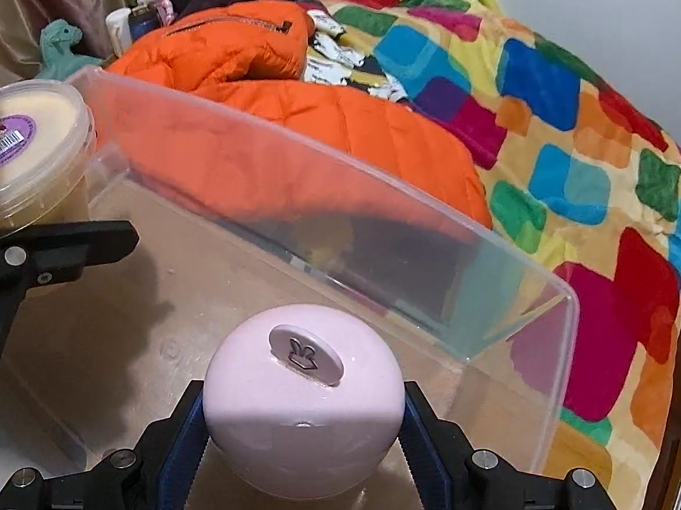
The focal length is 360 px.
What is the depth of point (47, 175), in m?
0.080
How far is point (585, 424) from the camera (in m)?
0.268
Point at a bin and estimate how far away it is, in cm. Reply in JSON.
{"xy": [364, 240], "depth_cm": 14.2}
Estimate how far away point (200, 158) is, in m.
0.154
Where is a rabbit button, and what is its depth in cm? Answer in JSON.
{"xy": [306, 356], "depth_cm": 8.9}
